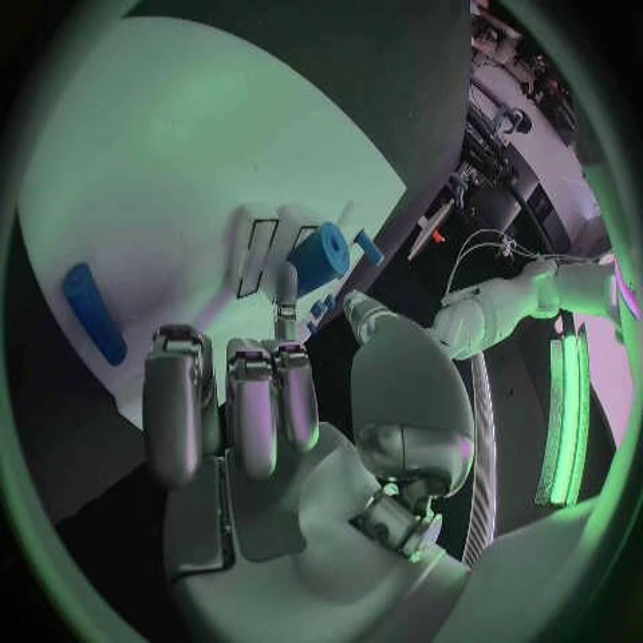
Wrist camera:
Query: Pixel 186,255 — depth in inches? A rough figure will do. Say it as you would aloud.
Result: three inches
Query: I need to know if pixel 237,145 is closer than 5 inches to the camera. (yes/no)
Result: yes
Query: So how far away from us is pixel 264,162 in this picture in inches? A rough figure will do. Say it as you would aloud.
Result: three inches
Query: Quick one: depth of pixel 280,161 in inches? A rough figure will do. Say it as you would aloud.
Result: three inches
